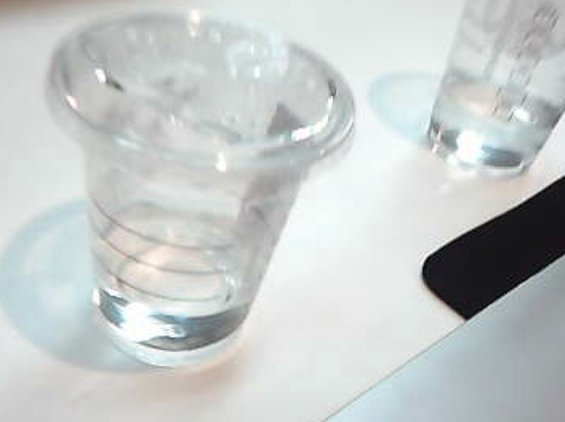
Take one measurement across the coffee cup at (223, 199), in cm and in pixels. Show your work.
True size ≈ 10.9 cm
Endpoints: (181, 14), (249, 309)
Apparent size = √((249 - 181)² + (309 - 14)²) = 303 px
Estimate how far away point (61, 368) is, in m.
0.261
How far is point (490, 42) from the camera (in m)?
0.385
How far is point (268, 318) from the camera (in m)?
0.300
